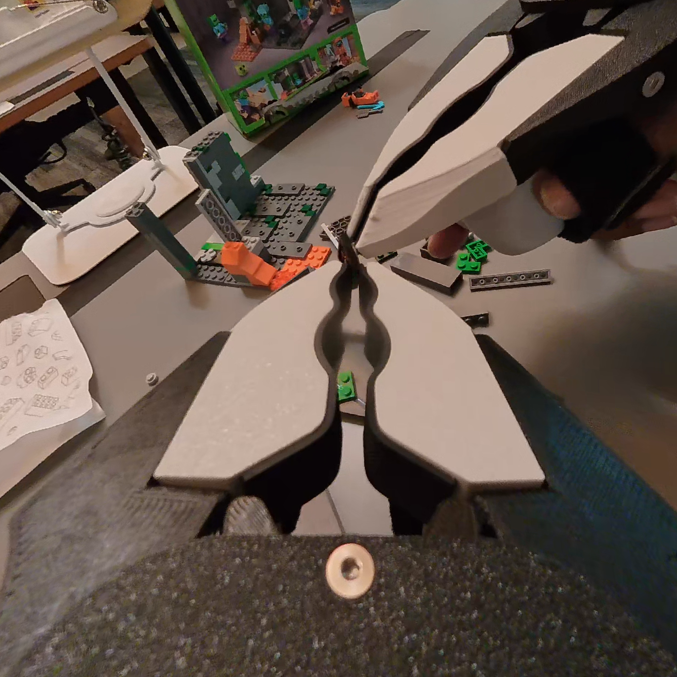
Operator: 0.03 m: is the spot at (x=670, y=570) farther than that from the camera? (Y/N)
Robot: Y
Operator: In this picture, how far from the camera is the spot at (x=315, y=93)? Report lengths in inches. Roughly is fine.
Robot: It's 19 in away.
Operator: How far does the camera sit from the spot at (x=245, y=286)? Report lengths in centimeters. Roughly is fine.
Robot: 32 cm.
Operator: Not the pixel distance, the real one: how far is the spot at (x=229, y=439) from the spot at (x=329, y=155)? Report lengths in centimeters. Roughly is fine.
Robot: ~40 cm
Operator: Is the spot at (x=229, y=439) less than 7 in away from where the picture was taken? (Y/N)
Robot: Y
